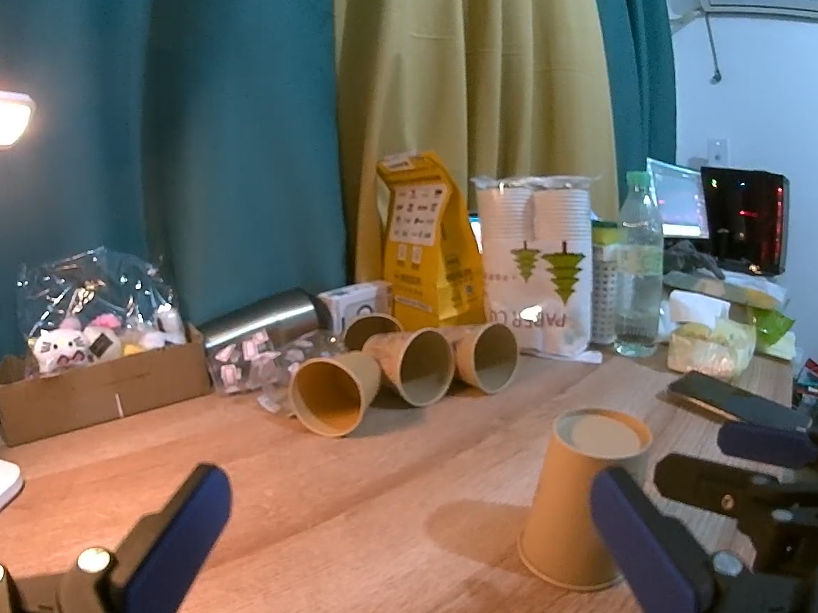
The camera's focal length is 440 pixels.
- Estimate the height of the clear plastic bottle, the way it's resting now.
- 21.7 cm.
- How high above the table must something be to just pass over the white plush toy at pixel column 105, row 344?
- 9.7 cm.
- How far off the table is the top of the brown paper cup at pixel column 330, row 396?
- 5.9 cm.
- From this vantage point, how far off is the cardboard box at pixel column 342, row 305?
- 58.7 cm.
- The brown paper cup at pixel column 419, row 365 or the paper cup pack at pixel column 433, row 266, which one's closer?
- The brown paper cup.
